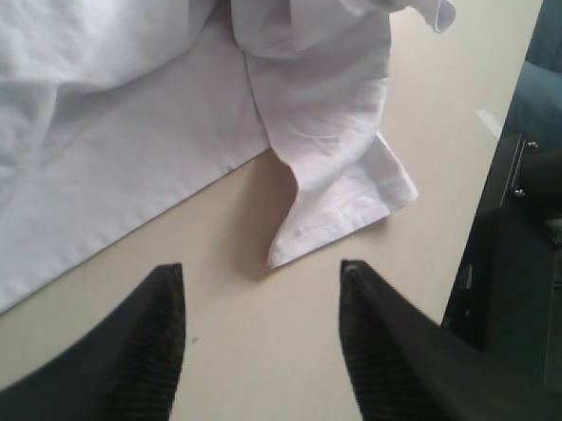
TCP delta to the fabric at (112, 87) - left: 8.8 cm; up: 2.0 cm; forward: 18.2 cm
